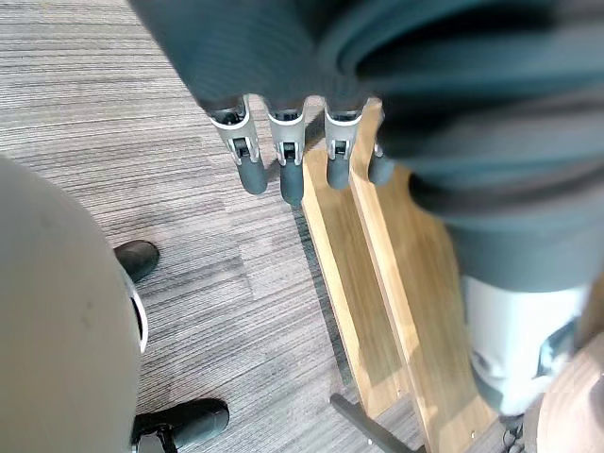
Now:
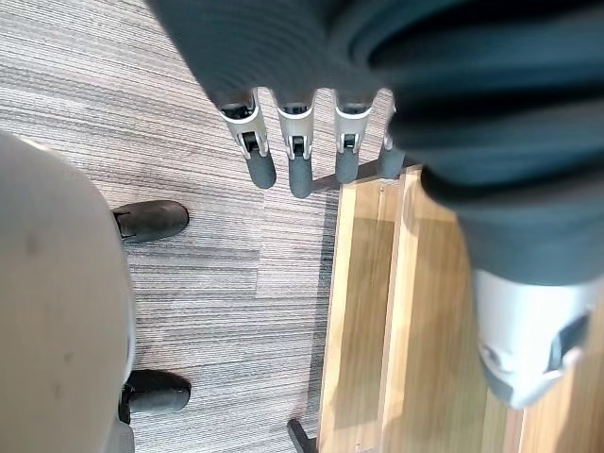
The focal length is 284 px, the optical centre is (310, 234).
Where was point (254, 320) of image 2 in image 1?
[262, 321]
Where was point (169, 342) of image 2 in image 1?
[189, 371]
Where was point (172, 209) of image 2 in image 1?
[138, 248]
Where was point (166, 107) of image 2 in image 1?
[90, 153]
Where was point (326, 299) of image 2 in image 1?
[320, 276]
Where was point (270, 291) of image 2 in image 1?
[266, 288]
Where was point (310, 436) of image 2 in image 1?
[354, 402]
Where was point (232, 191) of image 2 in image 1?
[190, 209]
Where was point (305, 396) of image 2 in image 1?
[336, 370]
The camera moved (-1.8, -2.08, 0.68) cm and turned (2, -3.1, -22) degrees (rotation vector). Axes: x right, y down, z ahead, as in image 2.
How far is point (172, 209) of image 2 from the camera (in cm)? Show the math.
Same point in image 1: (138, 248)
Lens distortion: small
Corrected for the turn = (138, 248) rotated by (-2, 3.1, 22) degrees = (163, 197)
Parallax in y = 197 - 209 = -12 px
Pixels from centre = 197 - 234 = -37 px
Depth = (focal length * move down - pixels from centre * move ahead) / parallax = (284 * (-2.08) - (-37) * 0.68) / (-12) = (-590.72 - (-25.16)) / (-12) = -565.56 / (-12) = 47.1 cm
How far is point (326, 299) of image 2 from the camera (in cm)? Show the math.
Same point in image 1: (320, 276)
Lens distortion: small
Corrected for the turn = (320, 276) rotated by (-2, 3.1, 22) degrees = (317, 290)
Parallax in x = 317 - 326 = -9 px, too small to triangulate
Estimated depth ~ 63.1 cm
